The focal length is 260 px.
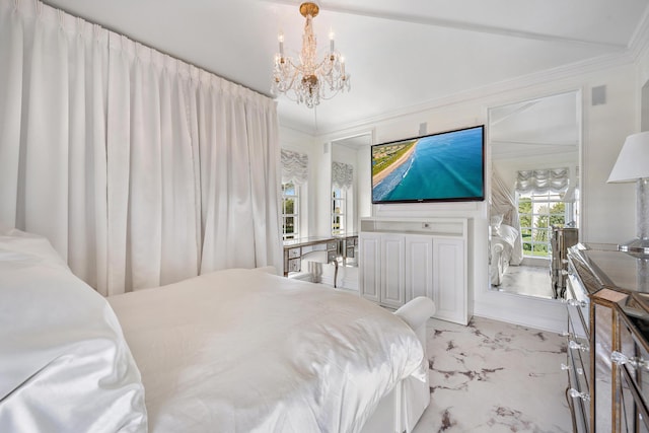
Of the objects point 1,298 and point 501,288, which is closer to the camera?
point 1,298

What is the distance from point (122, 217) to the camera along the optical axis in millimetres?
1975

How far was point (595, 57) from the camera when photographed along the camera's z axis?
7.74 ft

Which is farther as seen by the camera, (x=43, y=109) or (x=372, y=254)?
(x=372, y=254)

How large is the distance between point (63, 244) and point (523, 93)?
4146 mm

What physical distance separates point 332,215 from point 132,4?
3.31 metres

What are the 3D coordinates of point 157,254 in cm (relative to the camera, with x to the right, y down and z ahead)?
(-135, 30, 213)

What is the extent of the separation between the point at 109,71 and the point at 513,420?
3515 millimetres

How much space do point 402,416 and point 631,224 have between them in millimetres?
2590

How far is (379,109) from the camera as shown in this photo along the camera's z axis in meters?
3.55

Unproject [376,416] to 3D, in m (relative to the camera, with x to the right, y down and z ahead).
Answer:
(0.21, 0.82, 1.09)

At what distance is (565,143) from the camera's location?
2.54 metres

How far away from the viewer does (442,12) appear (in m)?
1.82

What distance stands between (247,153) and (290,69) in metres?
1.12

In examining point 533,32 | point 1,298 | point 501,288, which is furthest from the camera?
point 501,288

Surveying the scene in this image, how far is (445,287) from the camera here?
9.30 ft

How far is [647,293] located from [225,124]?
9.73ft

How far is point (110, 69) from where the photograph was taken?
6.46ft

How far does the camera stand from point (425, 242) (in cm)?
297

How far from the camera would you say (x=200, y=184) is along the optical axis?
2.53 m

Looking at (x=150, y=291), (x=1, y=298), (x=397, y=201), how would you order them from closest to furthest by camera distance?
(x=1, y=298) < (x=150, y=291) < (x=397, y=201)

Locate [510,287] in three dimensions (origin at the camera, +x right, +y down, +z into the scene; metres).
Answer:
(1.98, 0.75, 2.81)

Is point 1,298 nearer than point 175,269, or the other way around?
point 1,298
